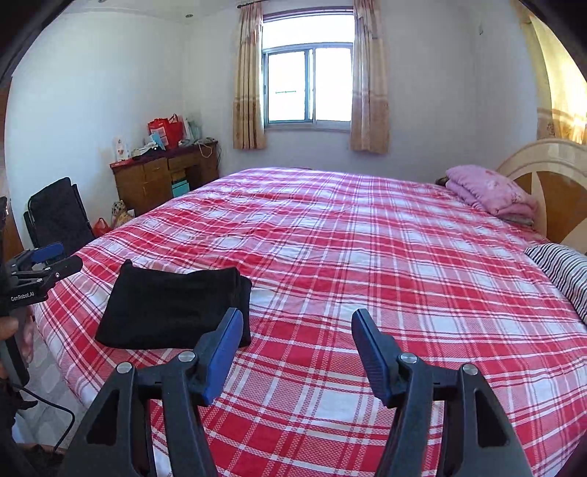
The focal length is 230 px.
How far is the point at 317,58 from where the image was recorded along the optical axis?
167.4cm

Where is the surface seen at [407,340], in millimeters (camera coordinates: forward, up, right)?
(290, -132, 168)

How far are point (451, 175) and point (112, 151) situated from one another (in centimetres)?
285.2

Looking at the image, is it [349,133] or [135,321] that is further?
[349,133]

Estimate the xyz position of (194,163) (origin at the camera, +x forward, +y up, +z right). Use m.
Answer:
(2.155, 0.967, -1.090)

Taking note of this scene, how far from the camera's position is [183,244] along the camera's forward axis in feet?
1.828

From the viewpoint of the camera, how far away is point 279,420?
0.670 feet

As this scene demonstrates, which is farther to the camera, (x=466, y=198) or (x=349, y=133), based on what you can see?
(x=349, y=133)

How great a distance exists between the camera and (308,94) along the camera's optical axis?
1.907 meters

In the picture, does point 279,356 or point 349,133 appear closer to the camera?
point 279,356

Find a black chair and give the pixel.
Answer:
[59, 213]

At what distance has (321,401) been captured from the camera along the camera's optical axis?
22.5 centimetres

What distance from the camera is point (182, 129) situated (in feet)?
7.012

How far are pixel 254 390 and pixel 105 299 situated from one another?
1.232 feet

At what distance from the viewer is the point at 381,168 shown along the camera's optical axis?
1942 millimetres

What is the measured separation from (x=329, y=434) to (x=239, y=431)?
0.100 m

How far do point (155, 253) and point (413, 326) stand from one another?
1.989ft

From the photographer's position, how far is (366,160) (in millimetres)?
1972
